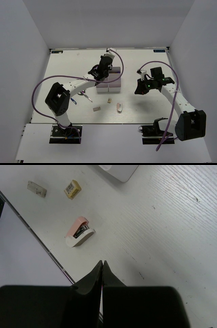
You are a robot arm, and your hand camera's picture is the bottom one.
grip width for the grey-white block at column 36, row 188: 0.02 m
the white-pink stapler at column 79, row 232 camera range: 0.28 m
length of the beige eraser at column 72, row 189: 0.03 m
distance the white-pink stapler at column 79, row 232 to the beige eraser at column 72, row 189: 0.09 m
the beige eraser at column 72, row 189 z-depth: 0.27 m
